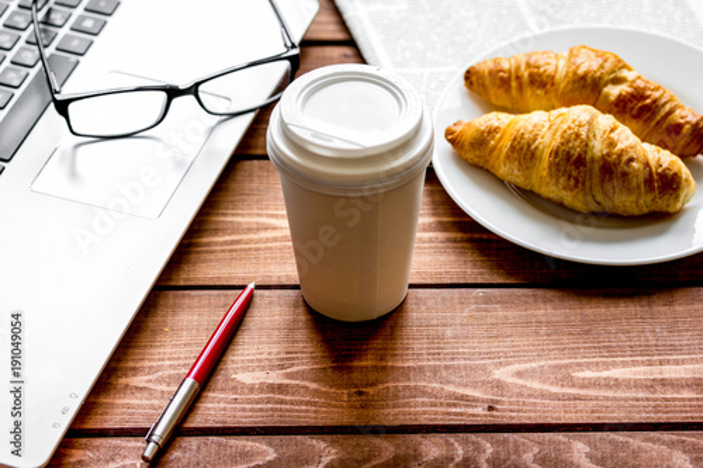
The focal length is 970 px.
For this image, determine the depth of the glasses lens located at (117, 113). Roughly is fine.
58cm
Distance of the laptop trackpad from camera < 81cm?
Yes
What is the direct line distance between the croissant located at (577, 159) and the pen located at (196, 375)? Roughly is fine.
24cm
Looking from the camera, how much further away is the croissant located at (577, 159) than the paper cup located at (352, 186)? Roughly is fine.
11cm
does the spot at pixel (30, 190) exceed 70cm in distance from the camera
No
